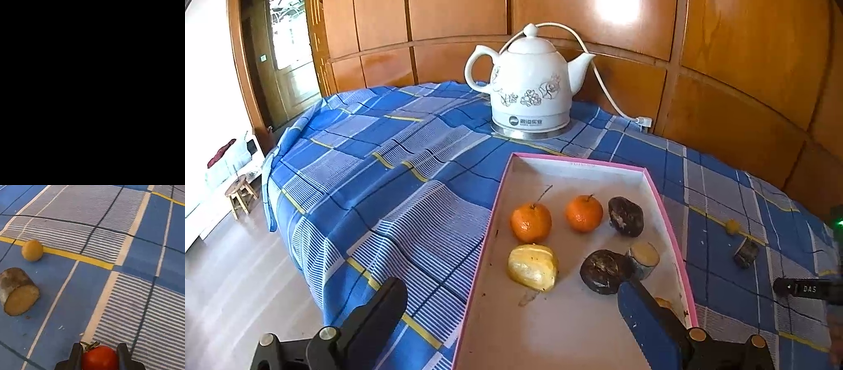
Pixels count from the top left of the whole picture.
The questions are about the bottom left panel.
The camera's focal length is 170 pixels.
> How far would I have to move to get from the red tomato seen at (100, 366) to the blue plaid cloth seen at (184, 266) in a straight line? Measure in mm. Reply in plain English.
Around 127 millimetres.
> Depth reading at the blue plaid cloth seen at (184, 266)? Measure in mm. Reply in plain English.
Depth: 153 millimetres.
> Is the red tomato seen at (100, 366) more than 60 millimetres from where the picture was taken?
yes
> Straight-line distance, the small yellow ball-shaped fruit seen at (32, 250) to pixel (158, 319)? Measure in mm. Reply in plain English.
Roughly 138 millimetres.
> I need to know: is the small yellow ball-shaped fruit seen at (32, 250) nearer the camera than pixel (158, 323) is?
no
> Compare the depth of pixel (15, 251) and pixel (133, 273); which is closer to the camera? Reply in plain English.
Pixel (133, 273) is closer.
